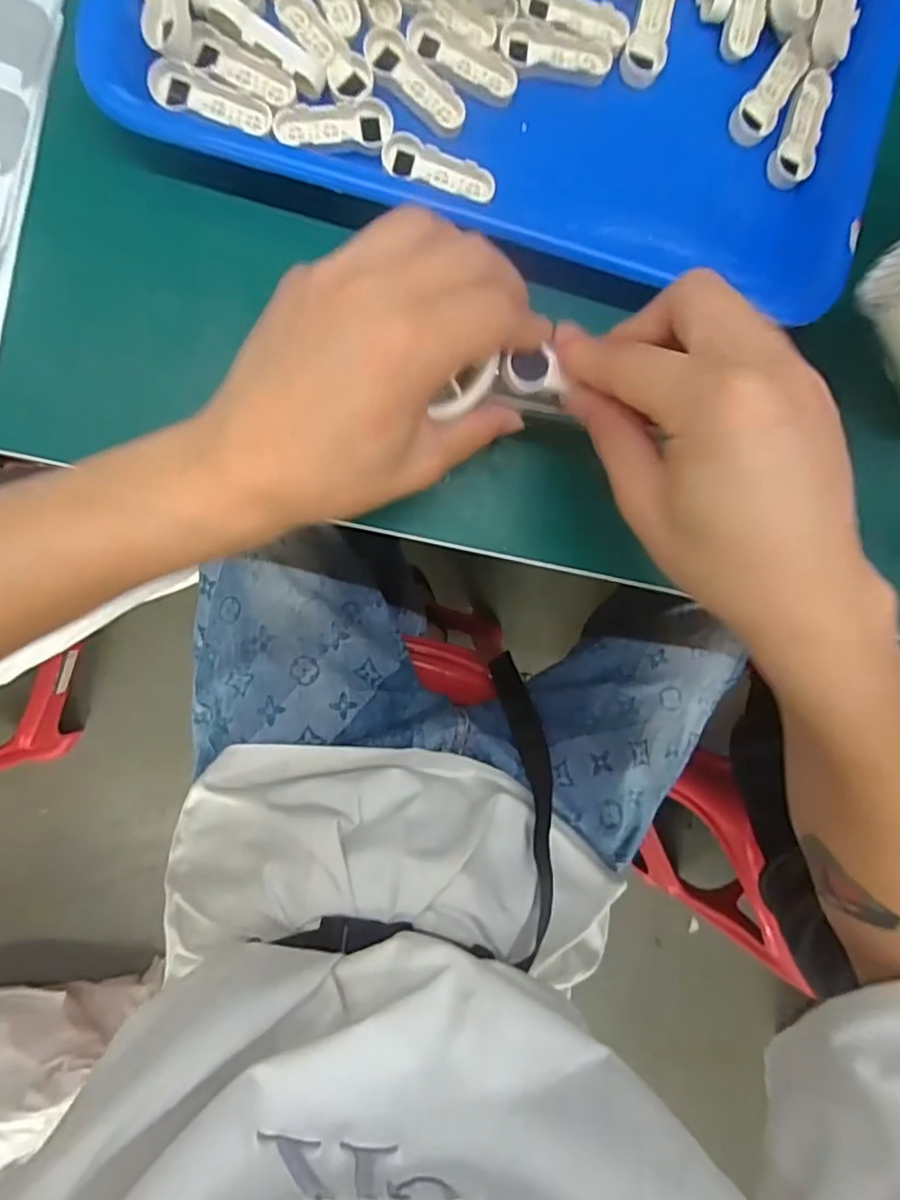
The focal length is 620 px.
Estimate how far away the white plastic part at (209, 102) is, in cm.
25.9
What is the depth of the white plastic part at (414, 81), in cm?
26.9
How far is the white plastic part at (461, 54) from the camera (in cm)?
27.1
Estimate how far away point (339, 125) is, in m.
0.264
